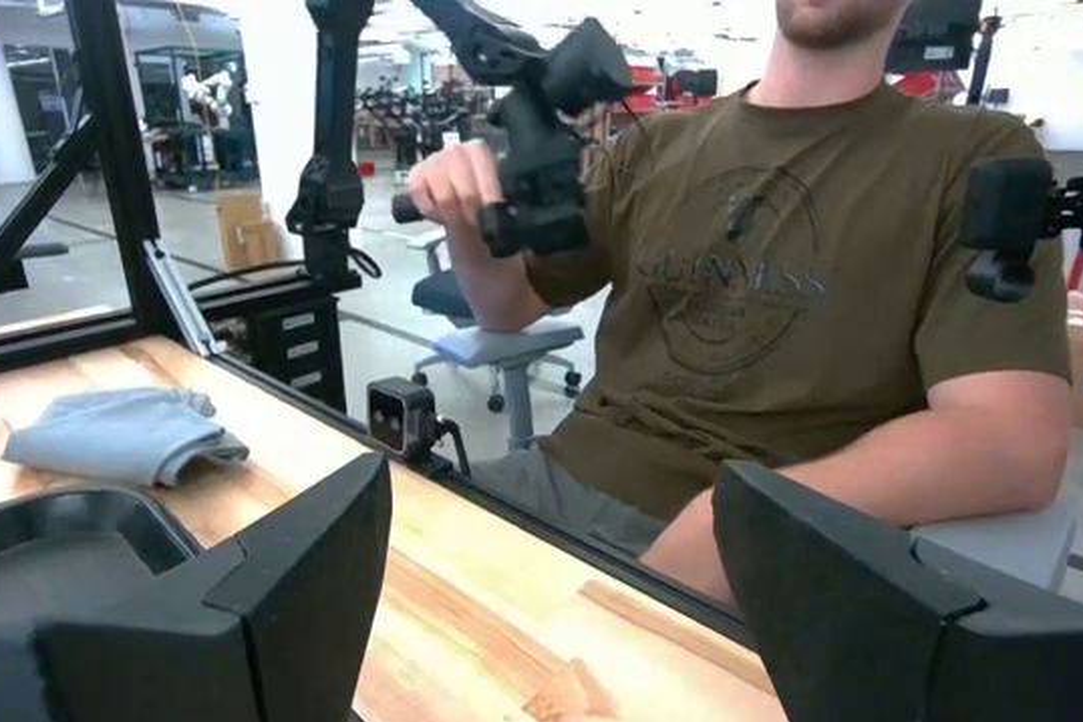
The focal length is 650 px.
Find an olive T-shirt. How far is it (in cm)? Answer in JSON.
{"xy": [810, 304], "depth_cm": 53.5}
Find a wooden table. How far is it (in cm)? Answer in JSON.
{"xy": [488, 622], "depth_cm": 32.5}
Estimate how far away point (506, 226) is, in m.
0.499
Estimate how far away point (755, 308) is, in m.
0.561
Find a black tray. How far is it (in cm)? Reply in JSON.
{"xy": [35, 542], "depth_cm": 38.1}
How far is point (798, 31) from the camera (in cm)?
53.3
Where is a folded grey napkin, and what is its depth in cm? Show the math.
Position in the image: (125, 433)
Edge pixels: (11, 436), (234, 436)
Apparent span = 234 - 11 = 223 px
True span ≈ 16.2 cm
Distance from the camera = focal length * true span / apparent span = 650 * 16.2 / 223 = 47.2 cm
